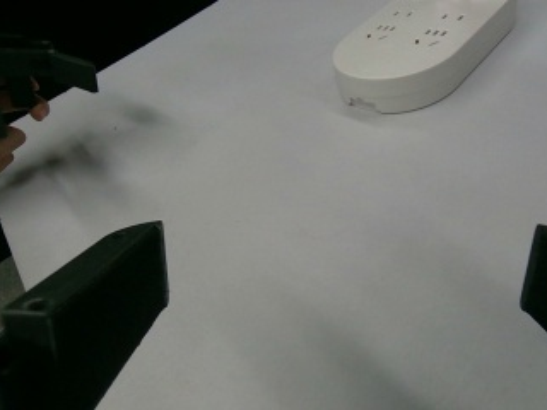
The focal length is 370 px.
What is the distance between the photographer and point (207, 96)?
384 millimetres

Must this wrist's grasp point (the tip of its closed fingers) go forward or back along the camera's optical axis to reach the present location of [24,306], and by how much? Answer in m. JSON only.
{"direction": "back", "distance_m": 0.050}

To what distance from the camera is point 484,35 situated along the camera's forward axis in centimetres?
25.5

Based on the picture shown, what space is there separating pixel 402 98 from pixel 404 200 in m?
0.083

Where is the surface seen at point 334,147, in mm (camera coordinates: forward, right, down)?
(262, 44, -41)

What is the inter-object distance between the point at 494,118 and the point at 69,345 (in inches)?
9.89

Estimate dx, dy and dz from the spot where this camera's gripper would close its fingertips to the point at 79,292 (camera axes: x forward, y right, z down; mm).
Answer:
(-45, -51, 9)

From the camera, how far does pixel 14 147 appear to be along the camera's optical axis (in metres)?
0.360

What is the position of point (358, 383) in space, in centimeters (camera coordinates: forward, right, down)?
(15.6, 3.6, 7.6)

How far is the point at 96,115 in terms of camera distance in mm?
447

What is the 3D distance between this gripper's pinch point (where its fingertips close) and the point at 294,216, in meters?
0.122

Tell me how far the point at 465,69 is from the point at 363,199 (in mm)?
129

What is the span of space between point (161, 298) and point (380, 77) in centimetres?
21.5

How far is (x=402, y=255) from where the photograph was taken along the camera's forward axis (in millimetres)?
187

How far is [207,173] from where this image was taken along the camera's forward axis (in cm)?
29.6

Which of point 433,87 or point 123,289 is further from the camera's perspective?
point 433,87

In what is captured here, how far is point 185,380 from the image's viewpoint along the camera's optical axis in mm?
187

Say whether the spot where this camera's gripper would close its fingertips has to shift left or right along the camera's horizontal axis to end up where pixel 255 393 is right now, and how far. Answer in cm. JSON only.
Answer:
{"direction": "left", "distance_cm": 2.6}

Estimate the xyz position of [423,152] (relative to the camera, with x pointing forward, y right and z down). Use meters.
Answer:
(0.228, 0.095, -0.033)

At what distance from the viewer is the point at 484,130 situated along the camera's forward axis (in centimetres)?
22.2

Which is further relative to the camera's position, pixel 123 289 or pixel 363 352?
pixel 363 352

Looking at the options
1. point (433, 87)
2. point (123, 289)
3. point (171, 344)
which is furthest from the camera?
point (433, 87)

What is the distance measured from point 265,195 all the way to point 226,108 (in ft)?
0.447

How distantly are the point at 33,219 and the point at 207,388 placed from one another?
24.9 cm

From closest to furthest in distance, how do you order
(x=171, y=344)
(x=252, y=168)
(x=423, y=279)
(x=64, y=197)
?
(x=423, y=279) < (x=171, y=344) < (x=252, y=168) < (x=64, y=197)

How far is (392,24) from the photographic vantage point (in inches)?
11.47
